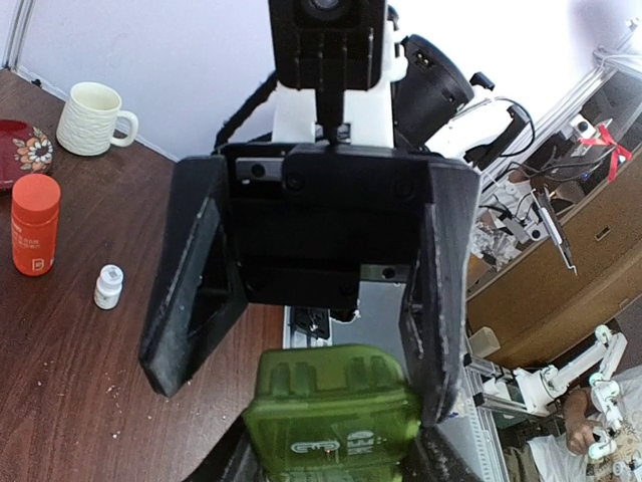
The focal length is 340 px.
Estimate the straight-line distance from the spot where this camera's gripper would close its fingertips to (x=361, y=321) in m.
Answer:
0.532

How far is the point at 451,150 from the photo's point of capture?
30.8 cm

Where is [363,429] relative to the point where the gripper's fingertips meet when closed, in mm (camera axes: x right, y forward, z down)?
(6, -25, -13)

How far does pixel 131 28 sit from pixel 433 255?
0.661 metres

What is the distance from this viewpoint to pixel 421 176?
11.4 cm

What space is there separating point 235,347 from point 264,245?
314mm

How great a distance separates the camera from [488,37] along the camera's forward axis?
1.597ft

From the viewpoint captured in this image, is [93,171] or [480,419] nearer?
[93,171]

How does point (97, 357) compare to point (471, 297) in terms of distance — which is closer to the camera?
point (97, 357)

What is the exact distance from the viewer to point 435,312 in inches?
2.99

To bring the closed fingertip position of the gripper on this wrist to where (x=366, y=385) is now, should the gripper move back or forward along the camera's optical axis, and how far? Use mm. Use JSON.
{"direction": "back", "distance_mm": 22}

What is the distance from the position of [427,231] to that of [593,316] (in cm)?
296.5

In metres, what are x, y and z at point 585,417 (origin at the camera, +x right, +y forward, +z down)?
(0.768, 0.733, 0.500)

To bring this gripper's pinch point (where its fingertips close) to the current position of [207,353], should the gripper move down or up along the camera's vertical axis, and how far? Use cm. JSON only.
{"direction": "up", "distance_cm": 1.9}

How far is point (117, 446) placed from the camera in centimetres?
24.2

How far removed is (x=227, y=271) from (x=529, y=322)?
2830mm

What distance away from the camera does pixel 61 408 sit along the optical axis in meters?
0.225

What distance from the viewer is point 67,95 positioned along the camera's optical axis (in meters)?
0.502

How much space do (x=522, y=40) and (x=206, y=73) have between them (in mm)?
592

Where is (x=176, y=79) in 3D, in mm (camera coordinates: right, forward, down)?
(-283, 523, -314)

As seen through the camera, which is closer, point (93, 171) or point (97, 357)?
point (97, 357)

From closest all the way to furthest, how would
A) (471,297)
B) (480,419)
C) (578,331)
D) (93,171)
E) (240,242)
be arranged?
(240,242)
(93,171)
(480,419)
(578,331)
(471,297)

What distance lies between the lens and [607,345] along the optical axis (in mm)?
699

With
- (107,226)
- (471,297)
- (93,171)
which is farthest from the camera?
(471,297)

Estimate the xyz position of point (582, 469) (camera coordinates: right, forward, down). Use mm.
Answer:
(709, 628, 614)

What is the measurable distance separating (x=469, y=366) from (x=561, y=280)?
83.49 inches

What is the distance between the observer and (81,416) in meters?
0.235
